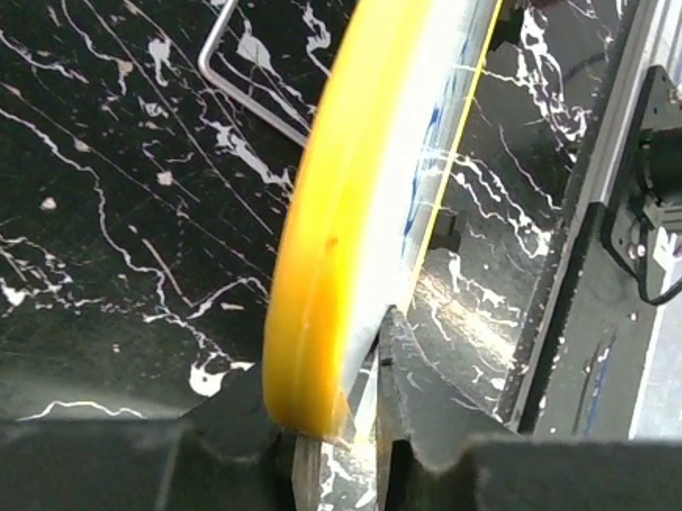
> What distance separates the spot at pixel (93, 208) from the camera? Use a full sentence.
From where the picture was taken, the spot at pixel (93, 208) is about 0.247 meters away.
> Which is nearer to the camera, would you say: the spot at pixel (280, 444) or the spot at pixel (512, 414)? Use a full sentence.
Between the spot at pixel (280, 444) and the spot at pixel (512, 414), the one that comes first in depth is the spot at pixel (280, 444).
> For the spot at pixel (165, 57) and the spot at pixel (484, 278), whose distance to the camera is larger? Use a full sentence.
Of the spot at pixel (165, 57) and the spot at pixel (484, 278), the more distant from the viewpoint is the spot at pixel (484, 278).
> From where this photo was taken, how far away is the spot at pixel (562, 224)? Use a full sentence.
The depth at the spot at pixel (562, 224) is 0.453 meters.
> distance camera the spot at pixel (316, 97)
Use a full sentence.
The camera is separated from the spot at pixel (316, 97) by 0.318 meters.
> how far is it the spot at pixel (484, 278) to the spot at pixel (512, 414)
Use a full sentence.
The real-world distance between the spot at pixel (484, 278) and the spot at pixel (512, 414) is approximately 0.097 meters.
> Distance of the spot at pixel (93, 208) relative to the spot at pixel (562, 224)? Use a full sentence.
The estimated distance from the spot at pixel (93, 208) to the spot at pixel (562, 224) is 0.337 meters.
